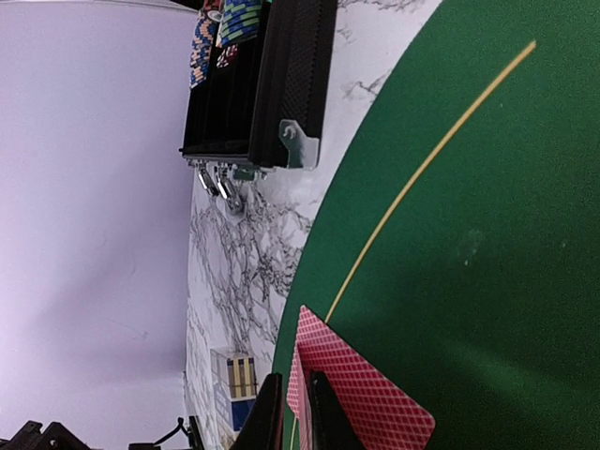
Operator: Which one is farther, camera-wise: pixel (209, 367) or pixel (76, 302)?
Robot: pixel (76, 302)
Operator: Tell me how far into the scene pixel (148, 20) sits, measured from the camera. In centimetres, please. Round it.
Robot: 45
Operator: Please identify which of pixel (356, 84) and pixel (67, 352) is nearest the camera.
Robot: pixel (356, 84)
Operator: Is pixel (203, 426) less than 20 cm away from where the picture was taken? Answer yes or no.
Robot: no
